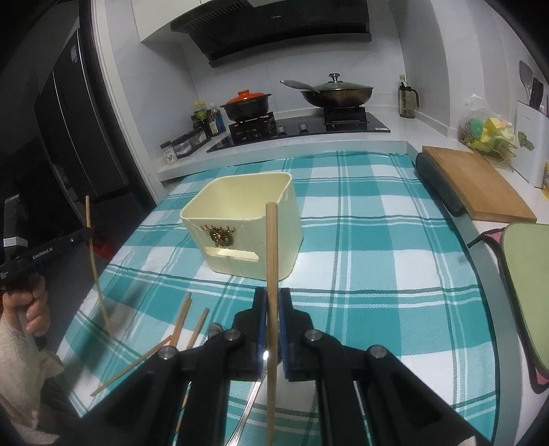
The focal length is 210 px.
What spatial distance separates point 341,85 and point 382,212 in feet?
2.016

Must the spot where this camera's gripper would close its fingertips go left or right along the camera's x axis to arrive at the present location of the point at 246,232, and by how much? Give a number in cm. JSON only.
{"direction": "left", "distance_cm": 3.2}

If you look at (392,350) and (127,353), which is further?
(127,353)

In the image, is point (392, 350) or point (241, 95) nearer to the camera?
point (392, 350)

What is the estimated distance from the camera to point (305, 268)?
0.330 metres

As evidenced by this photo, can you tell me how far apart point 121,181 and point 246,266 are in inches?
38.07

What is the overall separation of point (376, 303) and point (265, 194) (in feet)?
0.835

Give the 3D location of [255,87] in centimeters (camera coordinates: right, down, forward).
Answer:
(-8.8, -86.4, 99.5)

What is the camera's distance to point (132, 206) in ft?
3.126

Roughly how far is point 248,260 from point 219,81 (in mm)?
1225

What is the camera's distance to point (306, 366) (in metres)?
0.068

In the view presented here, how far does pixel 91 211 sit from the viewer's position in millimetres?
1166

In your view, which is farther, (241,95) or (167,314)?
(241,95)

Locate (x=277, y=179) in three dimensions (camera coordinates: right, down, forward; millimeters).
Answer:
(10, -95, 339)

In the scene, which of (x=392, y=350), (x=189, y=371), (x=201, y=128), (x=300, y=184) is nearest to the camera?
(x=189, y=371)

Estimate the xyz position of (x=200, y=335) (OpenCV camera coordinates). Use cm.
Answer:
(-10.4, 14.5, 27.7)

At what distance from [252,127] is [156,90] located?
554 millimetres

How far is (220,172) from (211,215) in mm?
412

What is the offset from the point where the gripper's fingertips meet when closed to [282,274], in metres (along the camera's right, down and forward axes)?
(0.016, 0.020, 0.188)

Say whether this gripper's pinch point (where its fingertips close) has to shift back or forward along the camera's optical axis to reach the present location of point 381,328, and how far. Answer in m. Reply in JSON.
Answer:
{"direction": "forward", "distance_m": 0.094}

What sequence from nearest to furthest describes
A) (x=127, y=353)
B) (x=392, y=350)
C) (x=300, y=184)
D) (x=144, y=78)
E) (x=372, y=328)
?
1. (x=392, y=350)
2. (x=372, y=328)
3. (x=127, y=353)
4. (x=300, y=184)
5. (x=144, y=78)

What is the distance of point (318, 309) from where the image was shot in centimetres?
27.1

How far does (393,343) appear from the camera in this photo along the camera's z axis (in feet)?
0.665

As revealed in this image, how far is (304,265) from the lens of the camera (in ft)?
1.101

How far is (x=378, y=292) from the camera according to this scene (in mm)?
263

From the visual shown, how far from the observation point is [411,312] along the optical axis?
0.733 feet

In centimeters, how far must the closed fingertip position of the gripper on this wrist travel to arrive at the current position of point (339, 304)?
17.6
